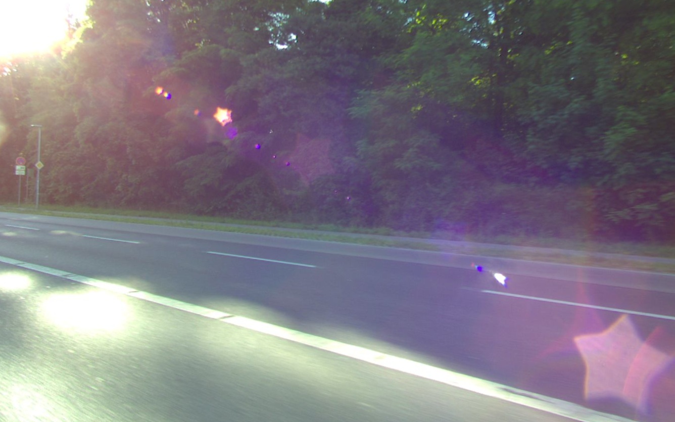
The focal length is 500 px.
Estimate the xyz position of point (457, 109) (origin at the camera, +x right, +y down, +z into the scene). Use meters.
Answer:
(4.36, -3.60, 18.30)

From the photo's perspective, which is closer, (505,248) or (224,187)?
(505,248)

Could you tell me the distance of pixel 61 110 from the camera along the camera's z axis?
3723 cm

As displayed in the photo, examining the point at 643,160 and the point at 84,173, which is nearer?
the point at 643,160

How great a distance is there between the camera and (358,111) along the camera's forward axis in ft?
56.4

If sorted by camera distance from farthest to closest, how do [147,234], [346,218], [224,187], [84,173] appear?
[84,173]
[224,187]
[346,218]
[147,234]

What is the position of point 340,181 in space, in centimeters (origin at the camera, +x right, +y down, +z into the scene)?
(10, -117, 2009)

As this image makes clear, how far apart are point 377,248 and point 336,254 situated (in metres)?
1.53

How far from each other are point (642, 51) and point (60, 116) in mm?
35773

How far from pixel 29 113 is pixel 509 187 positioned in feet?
132

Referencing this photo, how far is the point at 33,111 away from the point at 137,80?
1954 centimetres

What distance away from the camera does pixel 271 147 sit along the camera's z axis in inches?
869

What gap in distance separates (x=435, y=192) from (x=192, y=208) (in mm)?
13976

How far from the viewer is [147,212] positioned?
2820 centimetres

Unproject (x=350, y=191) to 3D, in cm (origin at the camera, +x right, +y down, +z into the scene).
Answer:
(51, -75, 1957)

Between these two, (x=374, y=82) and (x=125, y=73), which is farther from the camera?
(x=125, y=73)

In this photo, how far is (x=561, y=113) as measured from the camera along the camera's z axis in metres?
14.0

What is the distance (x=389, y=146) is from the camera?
56.7 ft

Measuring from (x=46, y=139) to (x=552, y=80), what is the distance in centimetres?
3406

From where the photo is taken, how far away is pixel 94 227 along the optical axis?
17.4 metres

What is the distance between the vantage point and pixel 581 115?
13913 mm

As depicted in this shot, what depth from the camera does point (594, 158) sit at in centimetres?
1388

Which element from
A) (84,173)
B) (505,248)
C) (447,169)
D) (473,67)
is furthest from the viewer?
(84,173)
